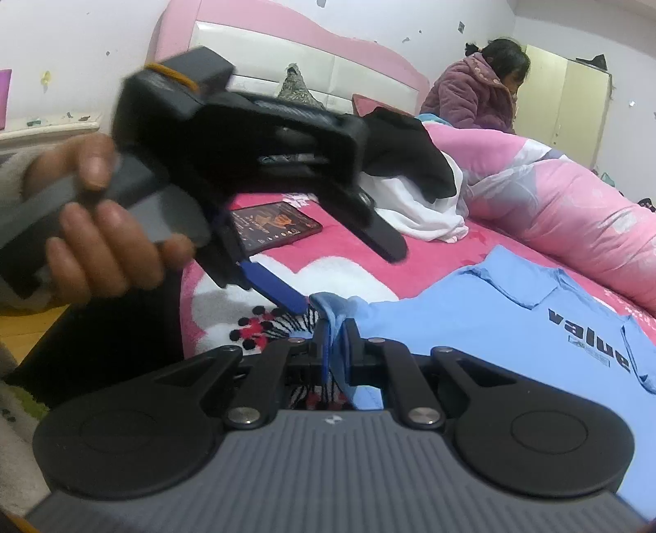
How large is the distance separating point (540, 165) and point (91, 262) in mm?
835

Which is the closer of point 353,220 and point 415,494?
point 415,494

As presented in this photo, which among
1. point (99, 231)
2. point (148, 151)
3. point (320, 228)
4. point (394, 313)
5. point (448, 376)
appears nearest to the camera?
point (448, 376)

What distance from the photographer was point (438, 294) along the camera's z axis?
32.7 centimetres

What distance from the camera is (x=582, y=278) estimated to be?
54.8 centimetres

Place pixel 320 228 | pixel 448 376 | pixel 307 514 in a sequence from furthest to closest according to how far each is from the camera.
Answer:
pixel 320 228 → pixel 448 376 → pixel 307 514

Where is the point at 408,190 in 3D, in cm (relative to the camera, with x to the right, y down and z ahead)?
(13.5, -11.8, 53.2)

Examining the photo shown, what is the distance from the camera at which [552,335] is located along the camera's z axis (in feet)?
0.990

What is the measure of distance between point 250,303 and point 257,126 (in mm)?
162

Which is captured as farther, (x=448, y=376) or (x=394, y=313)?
(x=394, y=313)

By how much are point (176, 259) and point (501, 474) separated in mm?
142

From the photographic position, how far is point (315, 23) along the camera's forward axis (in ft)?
3.531

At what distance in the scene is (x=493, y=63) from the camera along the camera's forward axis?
0.862 m

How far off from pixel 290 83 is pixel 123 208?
1048 mm

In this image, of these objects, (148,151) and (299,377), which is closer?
(299,377)

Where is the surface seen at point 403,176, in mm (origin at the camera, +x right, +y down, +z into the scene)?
(125, -143, 527)

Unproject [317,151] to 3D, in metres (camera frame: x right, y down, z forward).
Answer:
(-0.007, -0.046, 0.127)

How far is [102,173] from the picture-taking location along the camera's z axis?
4.01 inches

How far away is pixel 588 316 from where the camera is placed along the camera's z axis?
37.8 cm

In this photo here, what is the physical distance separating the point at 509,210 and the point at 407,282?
0.482 m

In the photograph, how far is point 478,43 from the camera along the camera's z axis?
5.982 feet

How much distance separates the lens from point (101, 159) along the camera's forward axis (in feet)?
0.337

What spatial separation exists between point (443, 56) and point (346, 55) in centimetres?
91.5
